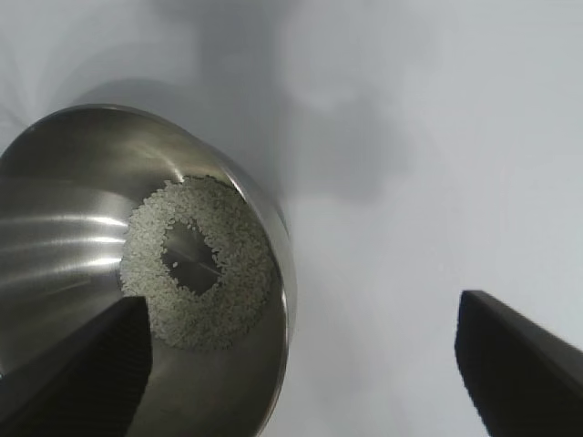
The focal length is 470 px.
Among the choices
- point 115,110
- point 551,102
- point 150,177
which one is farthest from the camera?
point 150,177

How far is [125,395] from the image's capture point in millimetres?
106

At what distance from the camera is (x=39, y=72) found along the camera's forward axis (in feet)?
1.166

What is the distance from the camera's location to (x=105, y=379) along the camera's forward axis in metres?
0.096

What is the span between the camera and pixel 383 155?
286 mm

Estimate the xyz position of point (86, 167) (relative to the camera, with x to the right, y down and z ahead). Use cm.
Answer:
(-12.1, -2.4, 27.3)

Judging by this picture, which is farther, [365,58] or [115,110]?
[365,58]

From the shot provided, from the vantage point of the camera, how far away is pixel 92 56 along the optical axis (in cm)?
34.2

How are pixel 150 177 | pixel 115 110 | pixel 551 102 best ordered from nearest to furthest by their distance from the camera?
1. pixel 115 110
2. pixel 551 102
3. pixel 150 177

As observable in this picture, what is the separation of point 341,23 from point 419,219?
130 millimetres

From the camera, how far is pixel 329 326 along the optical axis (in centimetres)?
30.0

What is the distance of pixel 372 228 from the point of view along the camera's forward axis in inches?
11.42

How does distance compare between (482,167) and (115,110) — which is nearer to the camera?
(115,110)

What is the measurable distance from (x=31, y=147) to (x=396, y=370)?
24.0cm

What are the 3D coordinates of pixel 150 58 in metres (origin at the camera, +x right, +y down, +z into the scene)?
(-0.100, -0.105, 0.328)

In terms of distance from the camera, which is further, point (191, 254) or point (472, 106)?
point (191, 254)

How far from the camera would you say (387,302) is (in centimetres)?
28.9

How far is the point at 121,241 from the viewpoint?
0.319m

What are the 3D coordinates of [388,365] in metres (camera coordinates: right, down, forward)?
(0.058, 0.098, 0.291)

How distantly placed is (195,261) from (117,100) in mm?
130

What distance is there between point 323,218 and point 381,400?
11.9 centimetres

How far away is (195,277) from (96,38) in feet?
0.613

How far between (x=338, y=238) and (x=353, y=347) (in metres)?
0.069
